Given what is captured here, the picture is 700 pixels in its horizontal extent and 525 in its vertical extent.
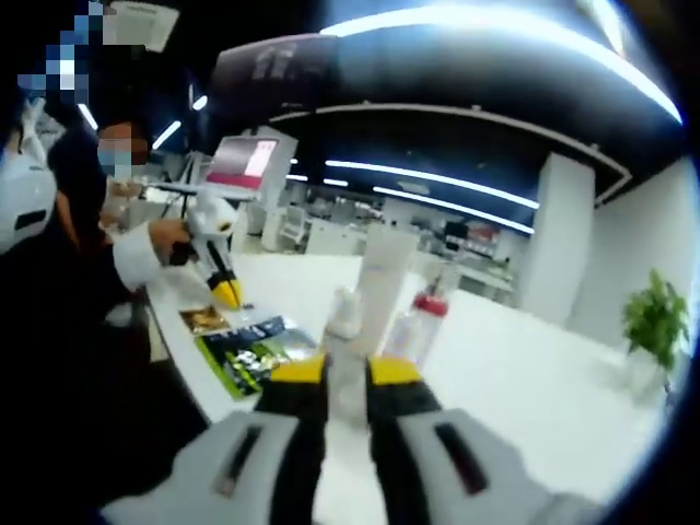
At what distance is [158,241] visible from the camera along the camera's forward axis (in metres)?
0.292

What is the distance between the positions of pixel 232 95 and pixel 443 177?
4424mm

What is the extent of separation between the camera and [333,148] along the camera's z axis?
186.96 inches

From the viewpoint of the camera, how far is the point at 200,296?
1.097 ft

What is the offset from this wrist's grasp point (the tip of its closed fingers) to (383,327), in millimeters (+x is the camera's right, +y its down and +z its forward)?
(25, 15, 100)

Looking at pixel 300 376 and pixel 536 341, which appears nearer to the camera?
pixel 300 376

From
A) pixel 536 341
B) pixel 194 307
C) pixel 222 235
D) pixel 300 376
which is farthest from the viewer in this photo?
pixel 536 341

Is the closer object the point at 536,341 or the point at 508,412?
the point at 508,412

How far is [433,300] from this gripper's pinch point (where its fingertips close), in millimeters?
104

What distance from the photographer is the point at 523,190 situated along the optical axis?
10.773ft

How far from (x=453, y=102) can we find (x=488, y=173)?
6.172 ft

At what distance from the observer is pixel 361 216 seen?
4990 mm

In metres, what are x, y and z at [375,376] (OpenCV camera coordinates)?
(0.012, 0.052, 0.092)

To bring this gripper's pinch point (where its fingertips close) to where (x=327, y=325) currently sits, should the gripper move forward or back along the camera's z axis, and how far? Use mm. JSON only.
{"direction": "forward", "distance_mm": 68}

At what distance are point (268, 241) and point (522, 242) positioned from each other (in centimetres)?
532.3

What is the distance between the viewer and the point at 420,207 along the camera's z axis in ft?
15.758

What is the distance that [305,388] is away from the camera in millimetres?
83

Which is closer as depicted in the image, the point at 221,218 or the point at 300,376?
the point at 300,376

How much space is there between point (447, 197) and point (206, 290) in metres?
5.019

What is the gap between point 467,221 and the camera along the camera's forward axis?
4.545m

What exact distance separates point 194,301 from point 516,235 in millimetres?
5556

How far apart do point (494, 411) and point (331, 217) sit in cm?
506.1

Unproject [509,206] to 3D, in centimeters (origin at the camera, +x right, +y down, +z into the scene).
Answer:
(349.7, -115.9, 399.4)

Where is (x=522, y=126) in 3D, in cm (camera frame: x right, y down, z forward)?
(196.9, -150.7, 169.2)

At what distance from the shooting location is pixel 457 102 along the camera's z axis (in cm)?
208.2

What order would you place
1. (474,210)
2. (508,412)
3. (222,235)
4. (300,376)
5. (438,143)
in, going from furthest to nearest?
(474,210)
(438,143)
(222,235)
(508,412)
(300,376)

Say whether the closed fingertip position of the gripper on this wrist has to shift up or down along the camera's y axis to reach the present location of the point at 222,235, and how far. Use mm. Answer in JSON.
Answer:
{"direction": "up", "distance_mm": 96}
